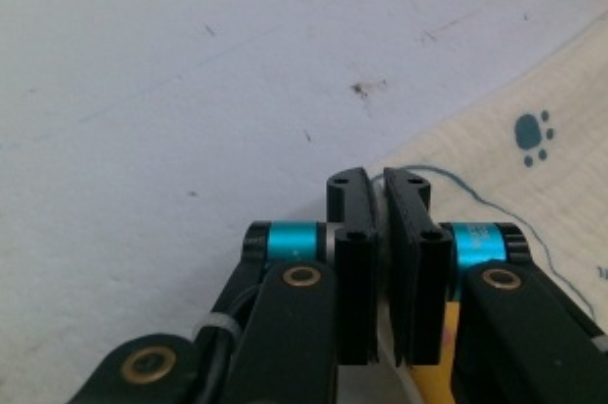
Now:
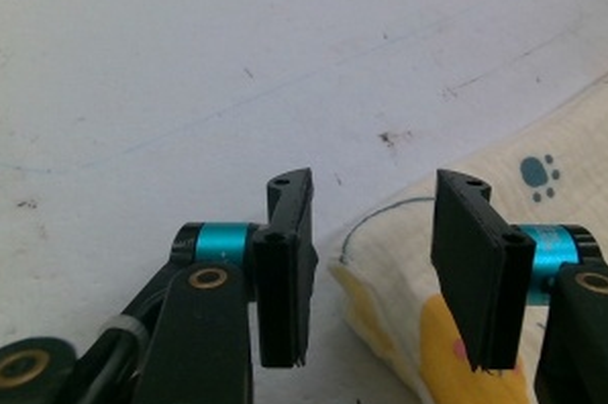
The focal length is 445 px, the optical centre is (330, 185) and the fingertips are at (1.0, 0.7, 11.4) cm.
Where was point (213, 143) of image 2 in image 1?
[173, 107]
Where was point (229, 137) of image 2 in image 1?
[190, 99]
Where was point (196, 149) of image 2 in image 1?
[156, 114]
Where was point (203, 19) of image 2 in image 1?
out of view
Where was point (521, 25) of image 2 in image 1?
out of view
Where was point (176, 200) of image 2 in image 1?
[135, 168]
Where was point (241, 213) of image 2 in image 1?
[205, 177]
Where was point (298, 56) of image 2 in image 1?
[263, 8]
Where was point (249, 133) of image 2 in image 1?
[212, 93]
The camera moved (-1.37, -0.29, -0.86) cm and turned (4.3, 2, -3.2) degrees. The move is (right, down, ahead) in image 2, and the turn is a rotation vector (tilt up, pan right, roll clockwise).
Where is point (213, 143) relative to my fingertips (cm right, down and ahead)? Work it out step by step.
Same point in image 1: (173, 107)
Lens distortion: small
Corrected for the turn = (173, 107) rotated by (-4.3, -2, 3.2) degrees = (161, 131)
Disparity in x = 161 - 213 = -52 px
Pixels from centre = 161 - 330 = -169 px
Depth = (focal length · move right - pixels from centre · move ahead) / disparity = (445 · (-1.37) - (-169) · (-0.86)) / (-52) = (-609.65 - 145.34) / (-52) = -754.99 / (-52) = 14.5 cm
Right of the camera = (x - centre x) · depth / focal length = (213 - 330) · 14.5 / 445 = -3.8 cm
Down from the camera = (y - centre y) · depth / focal length = (143 - 185) · 14.5 / 445 = -1.4 cm
Offset = (right, down, depth) - fingertips = (-3.8, -1.4, 14.5) - (1.0, 0.7, 11.4) = (-4.8, -2.1, 3.1) cm
Would the fingertips close on that exact spot? no
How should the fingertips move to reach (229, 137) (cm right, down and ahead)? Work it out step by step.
Same point in image 1: (190, 99)
Lens distortion: small
Corrected for the turn = (190, 99) rotated by (-4.3, -2, 3.2) degrees = (179, 124)
Disparity in x = 179 - 229 = -50 px
Pixels from centre = 179 - 330 = -151 px
Depth = (focal length · move right - pixels from centre · move ahead) / disparity = (445 · (-1.37) - (-151) · (-0.86)) / (-50) = (-609.65 - 129.86) / (-50) = -739.51 / (-50) = 14.8 cm
Right of the camera = (x - centre x) · depth / focal length = (229 - 330) · 14.8 / 445 = -3.4 cm
Down from the camera = (y - centre y) · depth / focal length = (137 - 185) · 14.8 / 445 = -1.6 cm
Offset = (right, down, depth) - fingertips = (-3.4, -1.6, 14.8) - (1.0, 0.7, 11.4) = (-4.4, -2.3, 3.4) cm
Would the fingertips close on that exact spot? no
